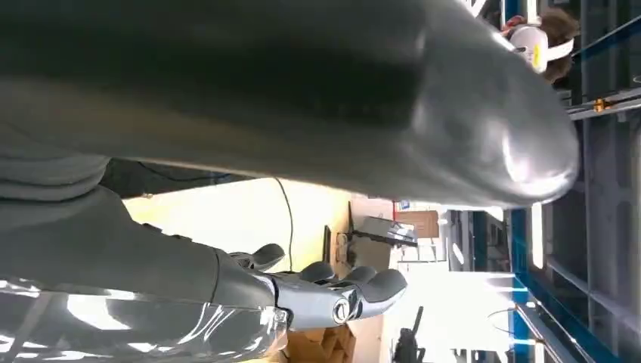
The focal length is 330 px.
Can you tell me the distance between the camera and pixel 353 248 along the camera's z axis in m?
1.456
